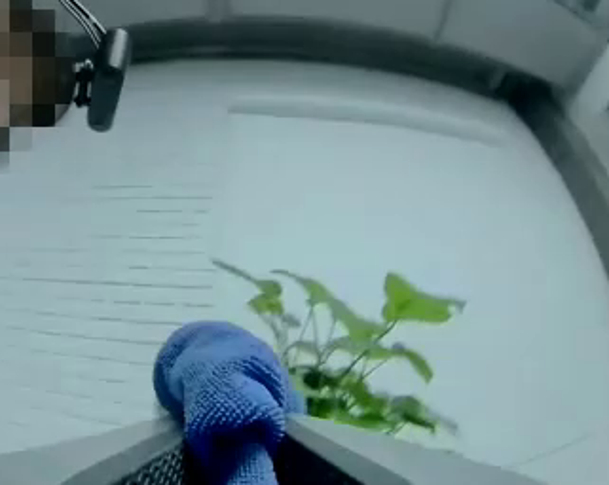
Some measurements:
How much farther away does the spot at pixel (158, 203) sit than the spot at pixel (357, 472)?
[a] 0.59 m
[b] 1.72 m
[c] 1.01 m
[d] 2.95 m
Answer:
[c] 1.01 m
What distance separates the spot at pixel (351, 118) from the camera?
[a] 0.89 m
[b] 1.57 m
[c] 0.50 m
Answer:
[b] 1.57 m
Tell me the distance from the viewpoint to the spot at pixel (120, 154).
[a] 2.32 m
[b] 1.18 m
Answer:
[b] 1.18 m
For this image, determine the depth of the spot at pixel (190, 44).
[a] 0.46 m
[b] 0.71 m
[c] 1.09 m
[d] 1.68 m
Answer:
[d] 1.68 m
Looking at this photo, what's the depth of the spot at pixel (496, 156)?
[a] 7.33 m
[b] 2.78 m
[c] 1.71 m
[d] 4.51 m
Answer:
[c] 1.71 m
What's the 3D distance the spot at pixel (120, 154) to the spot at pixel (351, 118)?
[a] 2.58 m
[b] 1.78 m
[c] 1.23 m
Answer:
[c] 1.23 m
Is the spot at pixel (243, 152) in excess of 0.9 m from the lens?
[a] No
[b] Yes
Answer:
[b] Yes
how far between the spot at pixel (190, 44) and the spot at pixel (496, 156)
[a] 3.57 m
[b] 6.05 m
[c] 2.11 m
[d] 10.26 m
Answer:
[c] 2.11 m
